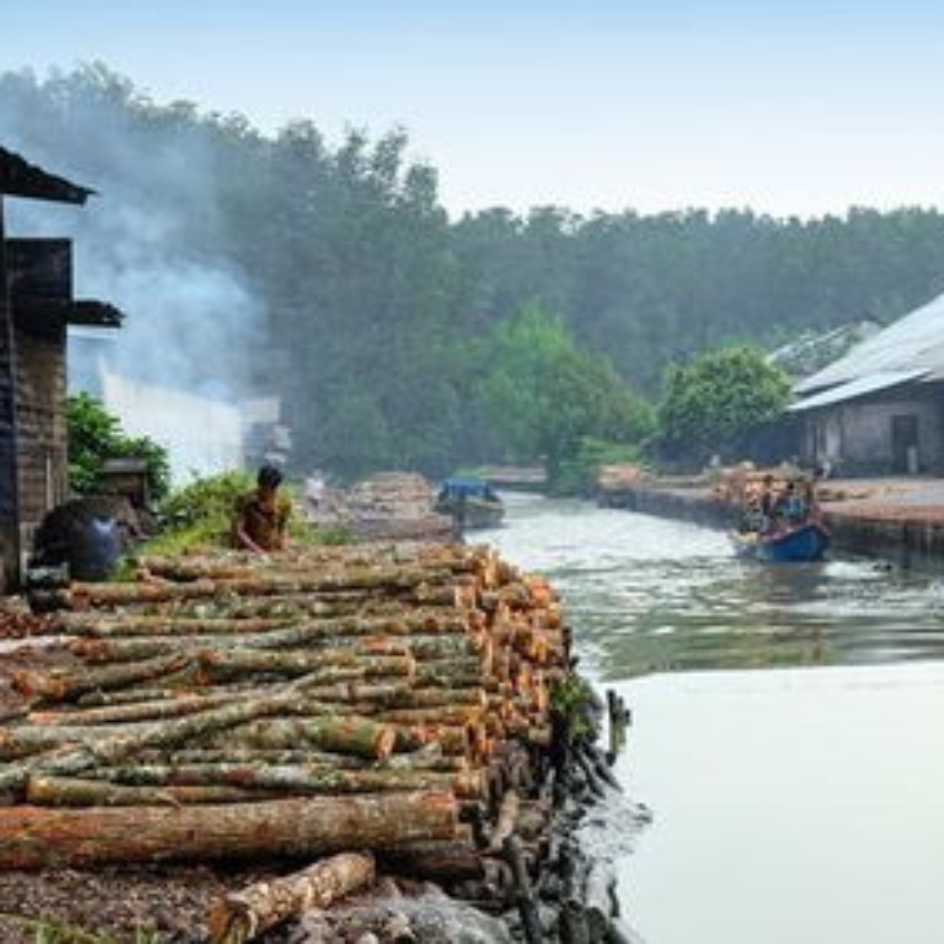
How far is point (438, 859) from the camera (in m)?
6.117
